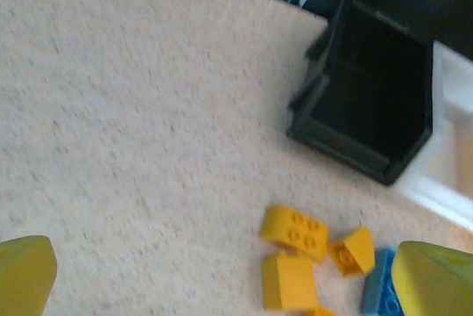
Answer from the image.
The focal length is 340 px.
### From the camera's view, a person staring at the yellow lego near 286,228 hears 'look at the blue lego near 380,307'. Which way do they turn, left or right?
right

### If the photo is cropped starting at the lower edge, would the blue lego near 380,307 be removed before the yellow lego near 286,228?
yes

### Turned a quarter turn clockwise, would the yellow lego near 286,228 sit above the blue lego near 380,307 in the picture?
yes

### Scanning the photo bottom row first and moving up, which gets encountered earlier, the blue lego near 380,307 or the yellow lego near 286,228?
the blue lego

